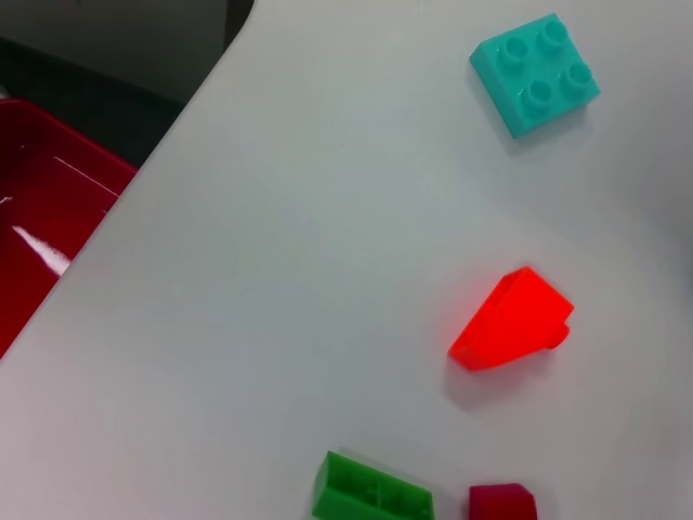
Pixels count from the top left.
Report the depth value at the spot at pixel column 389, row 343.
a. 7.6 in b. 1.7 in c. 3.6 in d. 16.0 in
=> a
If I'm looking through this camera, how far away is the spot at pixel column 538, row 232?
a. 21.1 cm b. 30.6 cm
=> a
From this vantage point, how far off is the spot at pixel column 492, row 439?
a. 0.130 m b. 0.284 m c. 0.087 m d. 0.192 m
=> d
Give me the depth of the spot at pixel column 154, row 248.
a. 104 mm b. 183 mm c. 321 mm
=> b
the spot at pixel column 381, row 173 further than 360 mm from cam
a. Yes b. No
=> b
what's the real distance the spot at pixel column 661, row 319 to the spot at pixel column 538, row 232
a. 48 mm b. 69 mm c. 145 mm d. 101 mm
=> a
